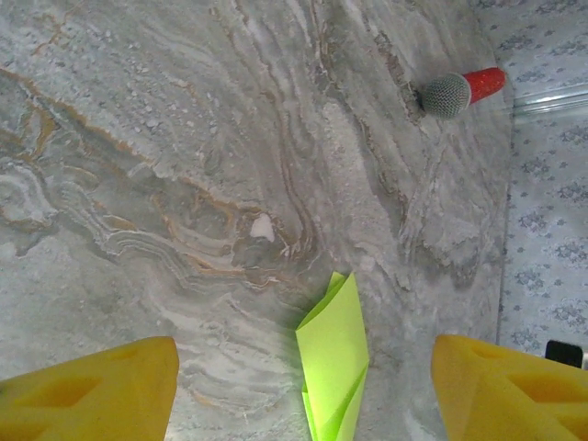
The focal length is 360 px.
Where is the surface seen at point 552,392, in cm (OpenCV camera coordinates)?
(5.0, 3.4, 7.0)

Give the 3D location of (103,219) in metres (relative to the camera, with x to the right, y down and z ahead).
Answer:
(-0.095, -0.001, 0.174)

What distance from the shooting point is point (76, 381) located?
71 millimetres

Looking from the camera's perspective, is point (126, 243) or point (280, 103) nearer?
point (126, 243)

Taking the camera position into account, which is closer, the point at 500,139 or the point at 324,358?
the point at 324,358

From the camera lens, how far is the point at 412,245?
1.332 ft

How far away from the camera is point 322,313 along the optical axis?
27.6 cm

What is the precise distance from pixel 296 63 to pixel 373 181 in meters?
0.134

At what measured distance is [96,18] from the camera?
171mm

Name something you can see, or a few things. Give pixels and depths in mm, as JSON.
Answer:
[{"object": "marble bench", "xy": [184, 138], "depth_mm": 205}, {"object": "folded lime paper", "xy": [333, 363], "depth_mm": 285}, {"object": "red-handled microphone", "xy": [459, 90], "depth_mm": 392}, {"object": "patterned wall", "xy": [542, 230], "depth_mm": 699}]

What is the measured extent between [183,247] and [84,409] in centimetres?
15.0

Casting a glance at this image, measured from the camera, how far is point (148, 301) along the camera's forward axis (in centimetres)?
19.1

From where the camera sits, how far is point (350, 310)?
31.0 cm

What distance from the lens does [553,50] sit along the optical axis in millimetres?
608

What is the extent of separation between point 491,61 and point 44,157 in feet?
2.248

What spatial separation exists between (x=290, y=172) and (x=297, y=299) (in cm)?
9.5

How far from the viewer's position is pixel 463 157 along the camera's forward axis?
1.700 feet

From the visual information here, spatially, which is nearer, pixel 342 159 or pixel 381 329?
pixel 342 159
